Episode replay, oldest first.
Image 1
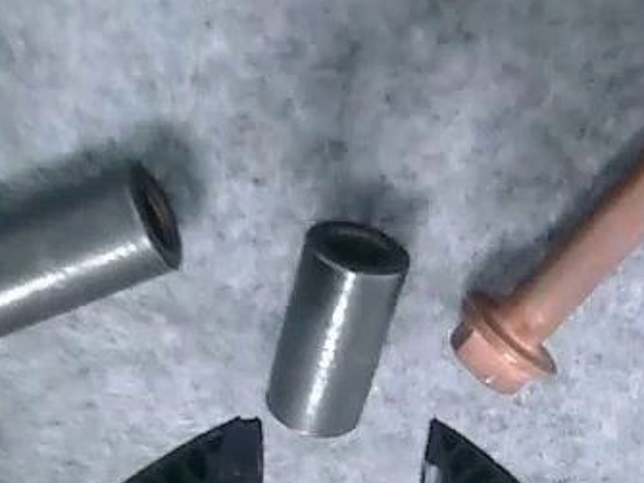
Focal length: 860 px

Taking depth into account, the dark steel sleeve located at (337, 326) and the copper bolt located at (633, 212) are 2 inches apart.
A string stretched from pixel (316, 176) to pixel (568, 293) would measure 2 inches.
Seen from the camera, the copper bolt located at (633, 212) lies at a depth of 6 inches.
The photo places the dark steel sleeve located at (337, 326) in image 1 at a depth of 6 inches.
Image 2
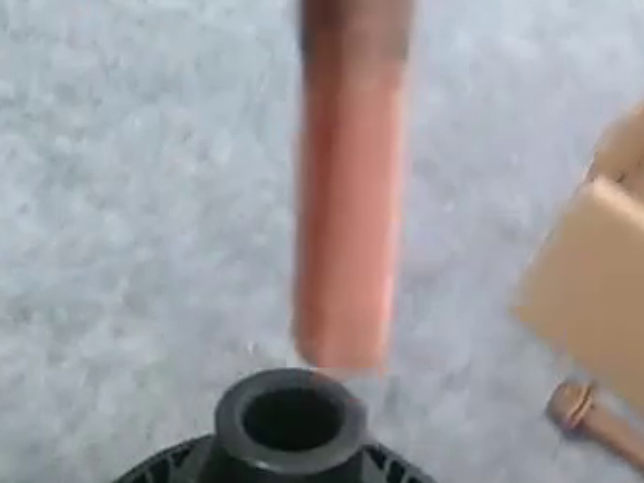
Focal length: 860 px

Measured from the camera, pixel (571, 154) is 16 inches away.
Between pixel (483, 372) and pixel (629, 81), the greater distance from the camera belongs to pixel (629, 81).
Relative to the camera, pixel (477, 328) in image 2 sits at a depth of 12 inches.
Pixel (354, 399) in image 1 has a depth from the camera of 6 inches.
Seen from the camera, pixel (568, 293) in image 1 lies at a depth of 6 inches.
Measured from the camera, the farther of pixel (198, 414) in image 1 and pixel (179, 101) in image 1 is pixel (198, 414) in image 1.
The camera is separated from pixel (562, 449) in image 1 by 7 inches.
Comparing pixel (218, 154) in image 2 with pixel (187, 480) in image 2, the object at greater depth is pixel (218, 154) in image 2.
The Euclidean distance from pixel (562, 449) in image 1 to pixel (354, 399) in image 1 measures 2 inches.
